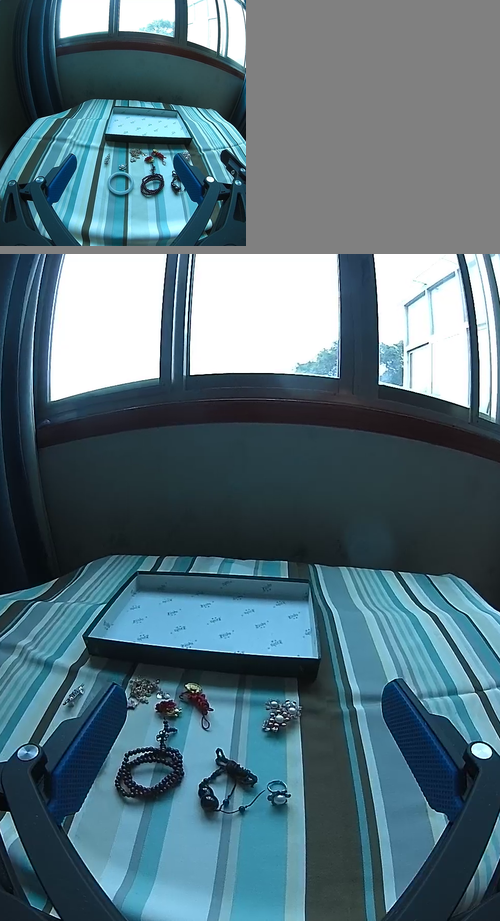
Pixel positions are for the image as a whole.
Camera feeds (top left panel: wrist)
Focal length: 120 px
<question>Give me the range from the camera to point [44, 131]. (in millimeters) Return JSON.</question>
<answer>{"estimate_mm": 439}</answer>
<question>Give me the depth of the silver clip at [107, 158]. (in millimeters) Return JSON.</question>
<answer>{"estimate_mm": 342}</answer>
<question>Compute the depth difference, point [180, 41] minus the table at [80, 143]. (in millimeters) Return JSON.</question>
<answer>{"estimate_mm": 358}</answer>
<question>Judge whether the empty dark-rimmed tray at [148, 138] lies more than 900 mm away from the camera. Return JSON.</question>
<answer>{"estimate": false}</answer>
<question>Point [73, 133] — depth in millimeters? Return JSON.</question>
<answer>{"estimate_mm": 446}</answer>
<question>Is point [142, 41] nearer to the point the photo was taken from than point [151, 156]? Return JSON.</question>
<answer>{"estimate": false}</answer>
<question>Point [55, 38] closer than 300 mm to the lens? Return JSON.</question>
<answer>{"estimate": false}</answer>
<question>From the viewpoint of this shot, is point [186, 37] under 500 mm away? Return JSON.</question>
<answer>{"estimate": false}</answer>
